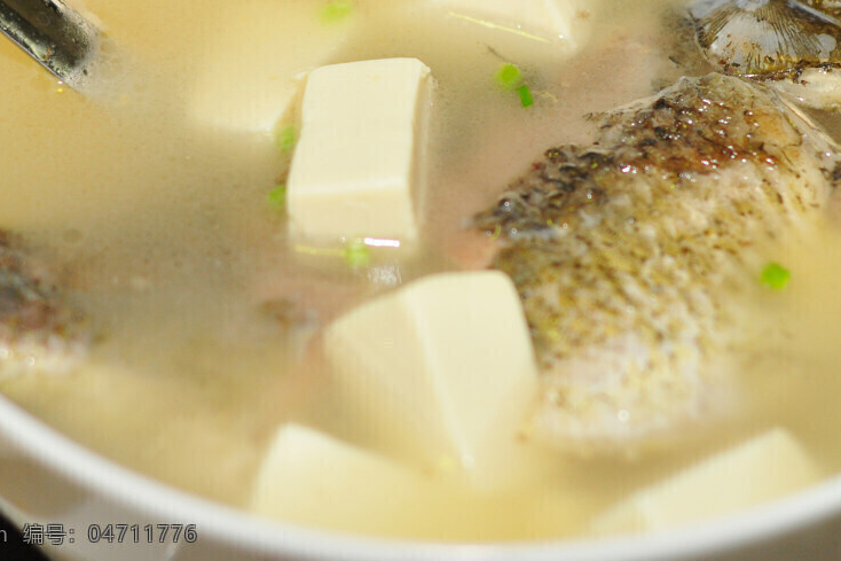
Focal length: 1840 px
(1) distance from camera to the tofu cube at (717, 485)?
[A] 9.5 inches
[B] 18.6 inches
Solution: A
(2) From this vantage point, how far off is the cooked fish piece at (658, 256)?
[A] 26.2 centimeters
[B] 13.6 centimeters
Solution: A
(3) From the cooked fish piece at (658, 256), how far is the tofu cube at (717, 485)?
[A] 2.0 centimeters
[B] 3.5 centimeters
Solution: B
